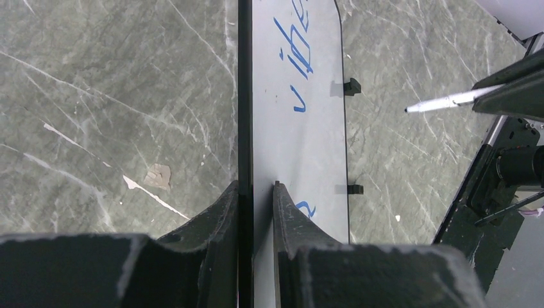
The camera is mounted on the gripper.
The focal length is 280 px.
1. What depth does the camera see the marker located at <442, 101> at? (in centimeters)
20.6 centimetres
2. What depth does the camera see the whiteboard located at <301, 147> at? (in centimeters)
20.5 centimetres
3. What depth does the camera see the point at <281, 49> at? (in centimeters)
17.5 centimetres
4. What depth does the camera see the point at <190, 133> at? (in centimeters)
37.2 centimetres
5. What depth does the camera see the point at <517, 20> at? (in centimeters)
53.0 centimetres
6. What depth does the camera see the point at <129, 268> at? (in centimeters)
3.3 centimetres
